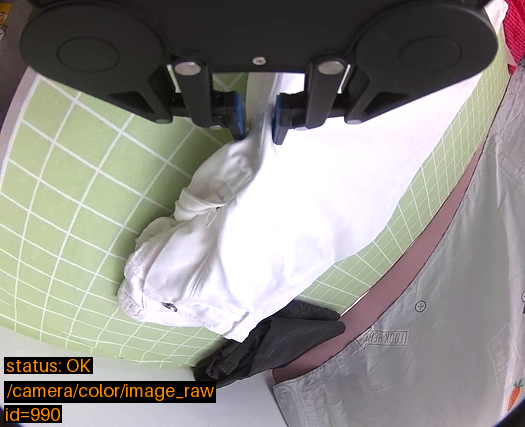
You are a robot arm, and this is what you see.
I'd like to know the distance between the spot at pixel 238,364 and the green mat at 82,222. Close to 34.2 centimeters.
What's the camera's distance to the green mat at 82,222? I'd say 18.3 centimeters.
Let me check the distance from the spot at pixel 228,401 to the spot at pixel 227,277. Best guess: 42.8 centimeters.
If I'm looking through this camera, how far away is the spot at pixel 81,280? About 21.1 centimeters.
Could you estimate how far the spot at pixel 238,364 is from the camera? The spot at pixel 238,364 sits about 35.7 centimeters away.
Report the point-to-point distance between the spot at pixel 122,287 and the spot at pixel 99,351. Best guess: 20.8 centimeters.
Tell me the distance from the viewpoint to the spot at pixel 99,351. Close to 28.1 centimeters.
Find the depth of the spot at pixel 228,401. About 39.0 centimeters from the camera.
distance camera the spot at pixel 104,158 16.7 centimeters, roughly.
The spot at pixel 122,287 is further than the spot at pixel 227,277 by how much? Looks like 3.6 centimeters.
